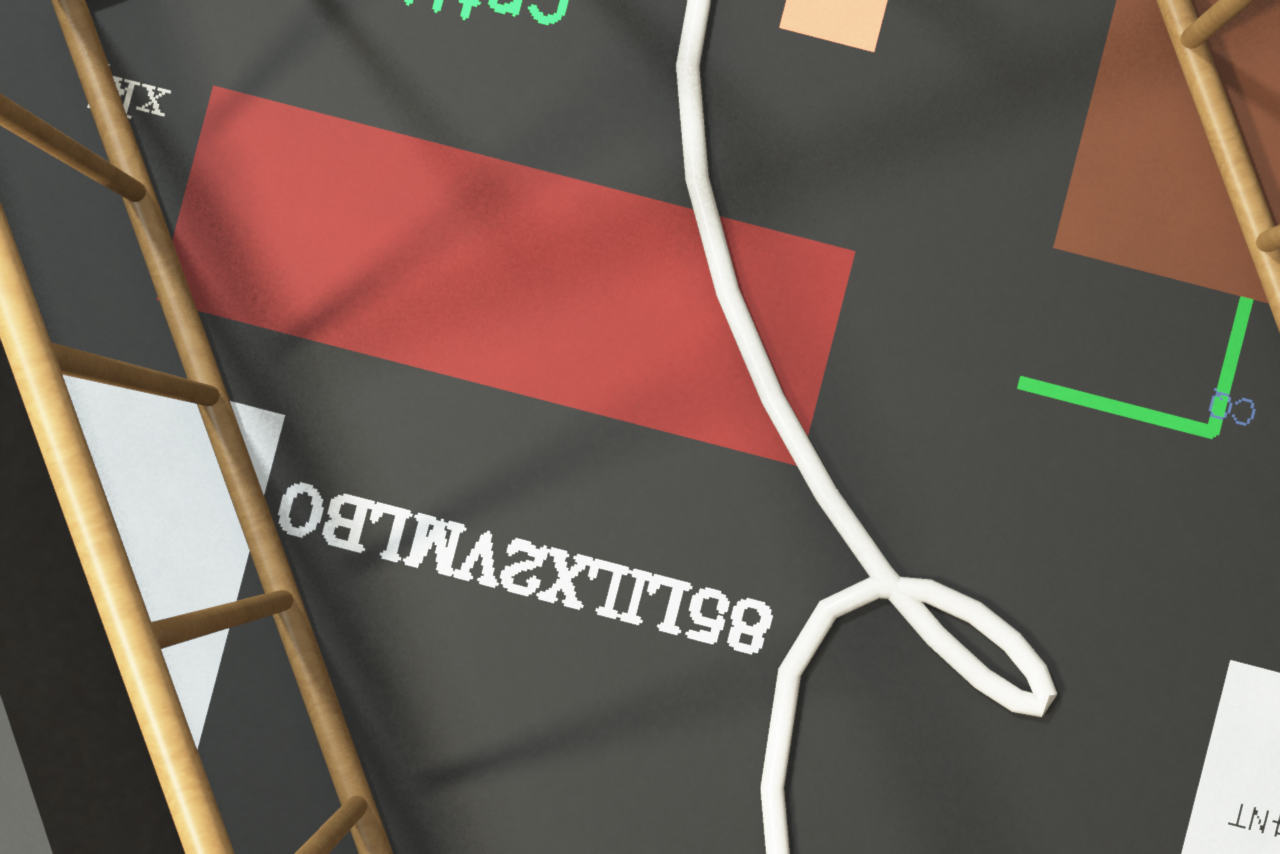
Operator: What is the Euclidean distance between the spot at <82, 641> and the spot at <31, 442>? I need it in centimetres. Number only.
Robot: 4.8
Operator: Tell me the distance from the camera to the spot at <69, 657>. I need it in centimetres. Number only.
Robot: 58.3
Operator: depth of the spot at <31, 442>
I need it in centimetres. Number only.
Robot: 61.7
